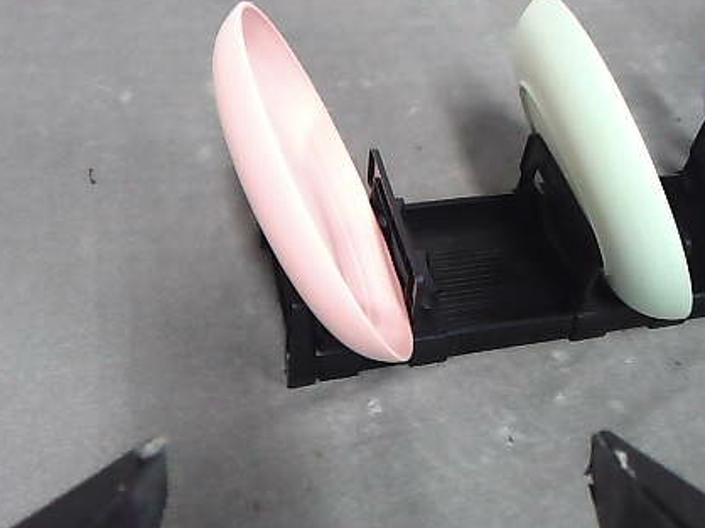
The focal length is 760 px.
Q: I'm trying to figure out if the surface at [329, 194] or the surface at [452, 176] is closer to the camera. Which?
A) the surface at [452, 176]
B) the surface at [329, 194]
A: B) the surface at [329, 194]
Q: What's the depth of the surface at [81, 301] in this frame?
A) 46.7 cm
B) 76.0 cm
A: A) 46.7 cm
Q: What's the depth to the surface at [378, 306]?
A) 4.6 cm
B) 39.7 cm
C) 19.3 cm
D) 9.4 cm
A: B) 39.7 cm
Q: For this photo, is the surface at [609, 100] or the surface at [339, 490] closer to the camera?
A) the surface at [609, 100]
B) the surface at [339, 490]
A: A) the surface at [609, 100]
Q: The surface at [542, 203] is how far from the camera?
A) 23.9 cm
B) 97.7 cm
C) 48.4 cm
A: C) 48.4 cm
